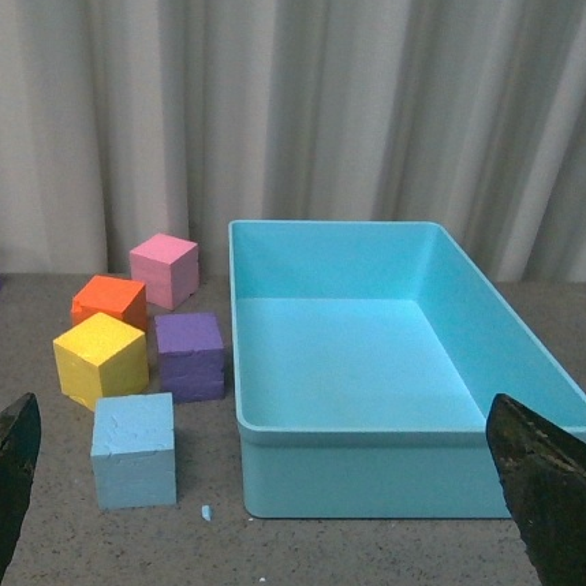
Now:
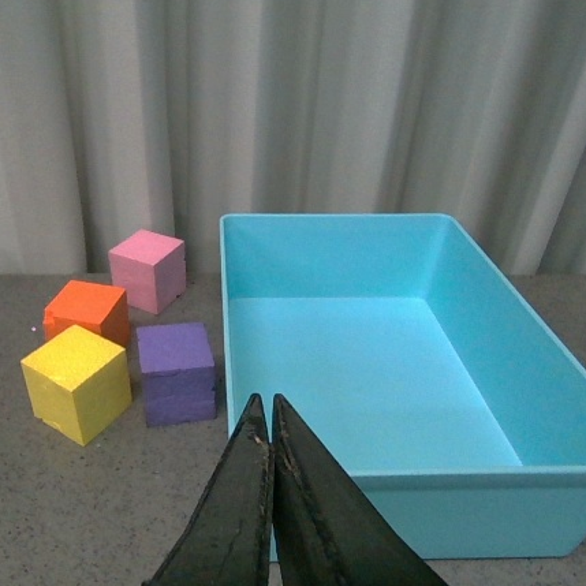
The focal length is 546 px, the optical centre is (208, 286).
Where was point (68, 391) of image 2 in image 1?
[95, 366]
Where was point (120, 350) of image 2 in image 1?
[141, 333]
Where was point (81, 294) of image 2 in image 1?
[105, 287]
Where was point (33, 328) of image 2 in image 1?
[59, 319]
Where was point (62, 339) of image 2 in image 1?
[88, 323]
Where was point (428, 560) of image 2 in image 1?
[410, 518]
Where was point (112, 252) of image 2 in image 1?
[133, 252]
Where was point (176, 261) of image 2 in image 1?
[190, 262]
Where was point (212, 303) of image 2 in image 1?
[222, 301]
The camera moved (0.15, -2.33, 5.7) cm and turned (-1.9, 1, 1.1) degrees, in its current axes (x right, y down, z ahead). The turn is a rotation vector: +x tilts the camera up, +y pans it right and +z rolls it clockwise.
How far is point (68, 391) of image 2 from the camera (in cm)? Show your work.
Match in image 1: (95, 366)
Lens distortion: small
Without the rotation = (95, 366) rotated by (1.9, -1, -1.1) degrees = (87, 350)
Shift in y = 350 - 391 = -41 px
Pixels from centre = 350 - 286 = 64 px
Depth = (focal length × move down - pixels from centre × move ahead) / shift = (546 × (-2.33) - 64 × 5.7) / (-41) = (-1272.18 - 364.8) / (-41) = -1636.98 / (-41) = 39.9 cm
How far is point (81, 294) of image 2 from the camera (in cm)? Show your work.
Match in image 1: (105, 287)
Lens distortion: small
Without the rotation = (105, 287) rotated by (1.9, -1, -1.1) degrees = (95, 271)
Shift in y = 271 - 294 = -23 px
Pixels from centre = 271 - 286 = -15 px
Depth = (focal length × move down - pixels from centre × move ahead) / shift = (546 × (-2.33) - (-15) × 5.7) / (-23) = (-1272.18 - (-85.5)) / (-23) = -1186.68 / (-23) = 51.6 cm
